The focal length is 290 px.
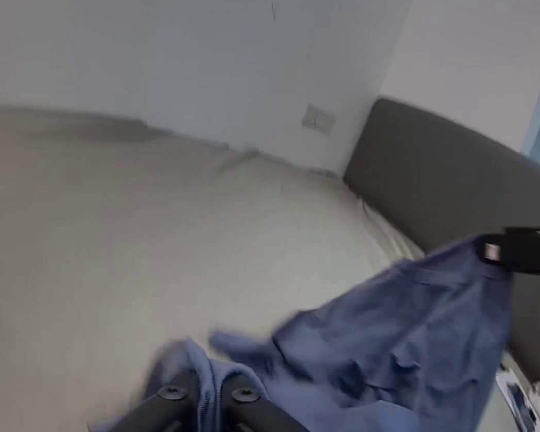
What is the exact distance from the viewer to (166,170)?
809mm

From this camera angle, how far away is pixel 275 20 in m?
1.134

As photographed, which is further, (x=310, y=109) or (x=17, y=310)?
(x=310, y=109)

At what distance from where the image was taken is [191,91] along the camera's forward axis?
117.2 cm

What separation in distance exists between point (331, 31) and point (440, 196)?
2.873 ft

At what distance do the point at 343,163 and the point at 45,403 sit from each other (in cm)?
160.3

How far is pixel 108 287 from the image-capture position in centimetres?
35.8

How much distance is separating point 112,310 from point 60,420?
0.164 m

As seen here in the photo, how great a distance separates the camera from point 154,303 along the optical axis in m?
0.370

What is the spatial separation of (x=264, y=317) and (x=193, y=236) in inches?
8.63

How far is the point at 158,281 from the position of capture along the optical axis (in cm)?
41.3

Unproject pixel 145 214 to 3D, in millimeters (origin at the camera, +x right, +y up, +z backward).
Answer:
(-250, 6, -559)

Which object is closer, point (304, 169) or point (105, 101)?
point (105, 101)

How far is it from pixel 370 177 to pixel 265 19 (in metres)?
0.861

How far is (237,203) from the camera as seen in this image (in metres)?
0.780

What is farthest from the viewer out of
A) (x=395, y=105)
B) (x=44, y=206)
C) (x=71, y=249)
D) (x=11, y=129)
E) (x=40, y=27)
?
(x=395, y=105)

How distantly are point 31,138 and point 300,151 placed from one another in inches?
46.72

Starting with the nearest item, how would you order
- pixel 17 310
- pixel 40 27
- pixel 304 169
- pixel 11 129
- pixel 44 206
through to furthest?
1. pixel 17 310
2. pixel 44 206
3. pixel 11 129
4. pixel 40 27
5. pixel 304 169

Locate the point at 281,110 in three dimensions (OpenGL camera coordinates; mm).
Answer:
(68, 497, -1350)

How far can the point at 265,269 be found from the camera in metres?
0.557

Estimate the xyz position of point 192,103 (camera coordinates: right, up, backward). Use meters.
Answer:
(-0.321, 0.498, -1.200)

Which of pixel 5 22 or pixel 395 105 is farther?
pixel 395 105

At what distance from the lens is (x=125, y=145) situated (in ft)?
2.863
